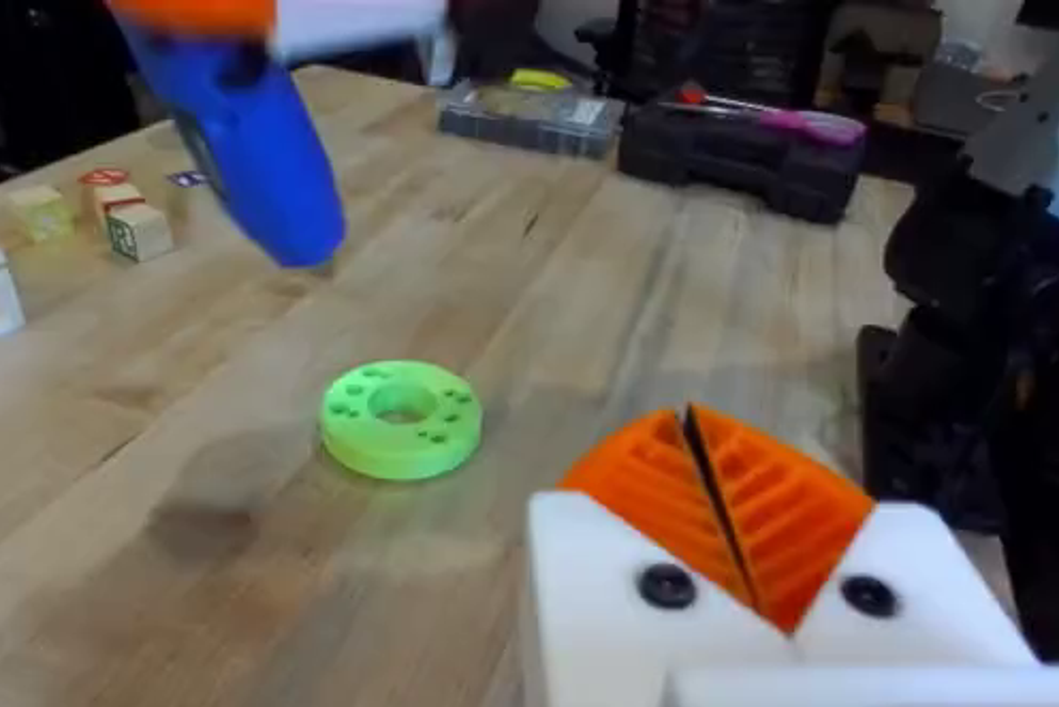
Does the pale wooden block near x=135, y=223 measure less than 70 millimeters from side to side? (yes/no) yes
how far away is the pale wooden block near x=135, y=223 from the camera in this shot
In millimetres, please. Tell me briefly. The pale wooden block near x=135, y=223 sits about 552 millimeters away.
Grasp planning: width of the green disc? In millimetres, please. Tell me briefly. My estimate is 86 millimeters.
